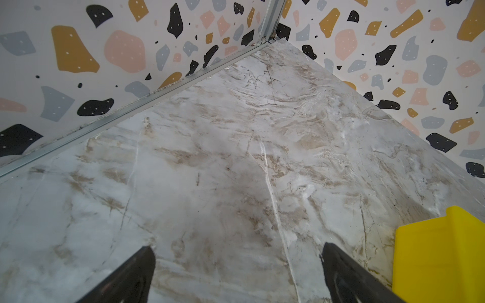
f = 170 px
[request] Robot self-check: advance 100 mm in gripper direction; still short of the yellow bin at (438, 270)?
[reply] No.
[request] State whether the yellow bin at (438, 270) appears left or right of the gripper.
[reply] Confirmed: right.
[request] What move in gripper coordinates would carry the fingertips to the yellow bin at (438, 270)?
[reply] It's 211 mm to the right, 91 mm down and 46 mm forward in the gripper's frame.
